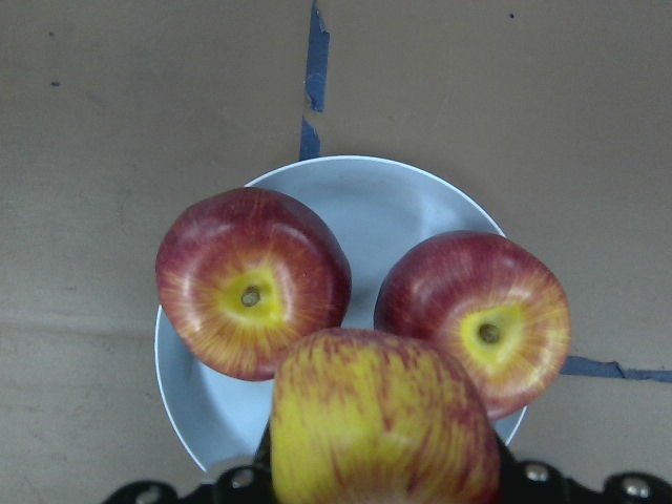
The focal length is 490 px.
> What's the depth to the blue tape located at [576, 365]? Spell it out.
Twenty-six centimetres.
